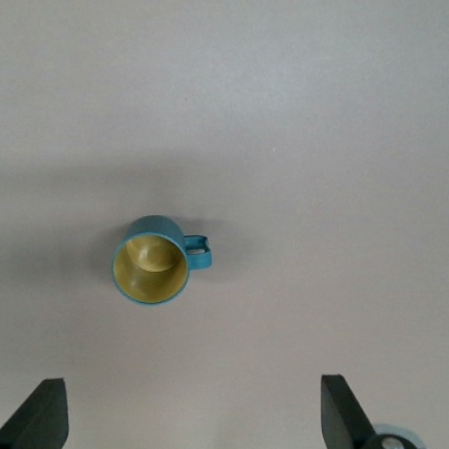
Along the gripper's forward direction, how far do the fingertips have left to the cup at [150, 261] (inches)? 14.8 inches from the fingertips.
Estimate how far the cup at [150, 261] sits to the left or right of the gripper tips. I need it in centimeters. Looks like 7.6 centimeters to the left.
